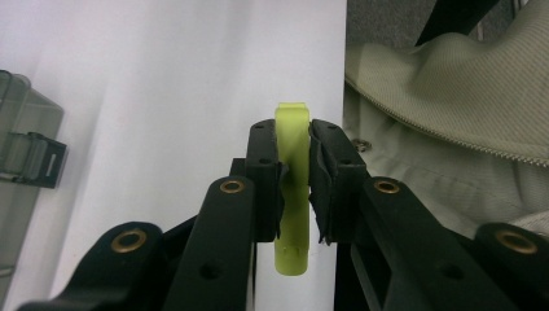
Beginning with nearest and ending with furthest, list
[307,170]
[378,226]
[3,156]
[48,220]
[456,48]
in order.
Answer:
[378,226]
[307,170]
[3,156]
[48,220]
[456,48]

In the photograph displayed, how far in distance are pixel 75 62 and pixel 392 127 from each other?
247 millimetres

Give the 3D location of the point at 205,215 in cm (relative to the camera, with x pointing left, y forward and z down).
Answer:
(1.6, 6.5, 1.4)

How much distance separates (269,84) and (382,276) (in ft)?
0.478

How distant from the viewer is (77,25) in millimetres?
193

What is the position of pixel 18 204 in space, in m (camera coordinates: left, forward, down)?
(0.136, 0.148, 0.026)

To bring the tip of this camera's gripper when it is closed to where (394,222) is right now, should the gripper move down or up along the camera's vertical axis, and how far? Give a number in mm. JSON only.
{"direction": "down", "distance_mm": 20}

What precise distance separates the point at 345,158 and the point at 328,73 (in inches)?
4.95

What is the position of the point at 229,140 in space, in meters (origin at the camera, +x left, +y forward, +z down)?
(0.028, 0.178, -0.010)

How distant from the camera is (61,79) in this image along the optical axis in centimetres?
18.2

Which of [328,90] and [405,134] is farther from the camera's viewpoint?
[405,134]

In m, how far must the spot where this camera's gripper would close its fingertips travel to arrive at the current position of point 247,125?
0.078

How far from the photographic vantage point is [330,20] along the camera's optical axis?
0.204m

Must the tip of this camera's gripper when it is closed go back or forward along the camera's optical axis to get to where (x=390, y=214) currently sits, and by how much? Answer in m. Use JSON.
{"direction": "back", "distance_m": 0.042}

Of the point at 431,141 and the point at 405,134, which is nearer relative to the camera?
the point at 431,141

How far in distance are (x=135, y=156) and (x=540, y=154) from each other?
0.226 m

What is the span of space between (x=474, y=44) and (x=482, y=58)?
1.99 inches

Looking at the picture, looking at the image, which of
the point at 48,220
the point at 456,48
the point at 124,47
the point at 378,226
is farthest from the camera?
the point at 456,48

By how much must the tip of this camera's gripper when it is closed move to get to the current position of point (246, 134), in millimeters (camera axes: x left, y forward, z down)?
(23, 72, -9)

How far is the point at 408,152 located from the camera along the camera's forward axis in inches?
8.86

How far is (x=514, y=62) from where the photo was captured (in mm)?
172

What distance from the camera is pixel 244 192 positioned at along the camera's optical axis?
0.241 ft

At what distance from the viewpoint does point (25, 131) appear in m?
0.145

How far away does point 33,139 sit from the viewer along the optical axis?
14.3cm

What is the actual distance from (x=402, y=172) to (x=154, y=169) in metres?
0.180

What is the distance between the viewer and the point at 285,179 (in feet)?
0.335

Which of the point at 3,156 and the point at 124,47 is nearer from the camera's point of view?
the point at 3,156
